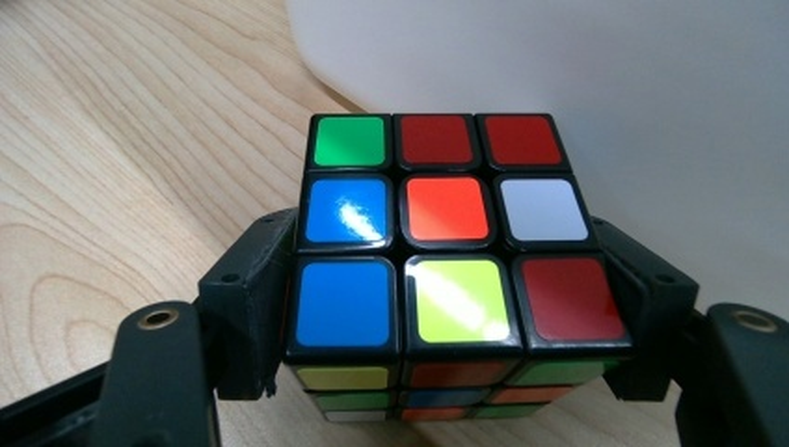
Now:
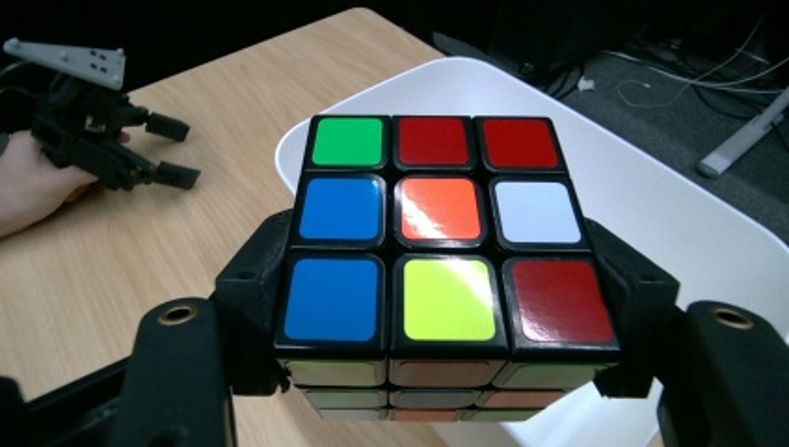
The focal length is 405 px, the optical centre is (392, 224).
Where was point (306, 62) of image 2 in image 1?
out of view
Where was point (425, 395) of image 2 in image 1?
on the gripper
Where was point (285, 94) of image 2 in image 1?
out of view
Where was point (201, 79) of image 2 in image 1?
out of view
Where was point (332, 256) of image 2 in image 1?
moved
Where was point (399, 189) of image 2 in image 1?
moved
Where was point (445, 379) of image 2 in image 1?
on the gripper
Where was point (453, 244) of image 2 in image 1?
moved
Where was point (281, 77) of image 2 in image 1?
out of view
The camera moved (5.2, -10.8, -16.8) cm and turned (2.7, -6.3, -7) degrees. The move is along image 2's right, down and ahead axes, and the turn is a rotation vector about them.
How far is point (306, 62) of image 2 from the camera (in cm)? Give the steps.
Same point in image 1: out of view, so can't triangulate
Depth ≈ 55.8 cm
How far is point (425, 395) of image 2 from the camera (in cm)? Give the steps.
Same point in image 1: it moves with the camera, so can't triangulate
Depth ≈ 9.0 cm
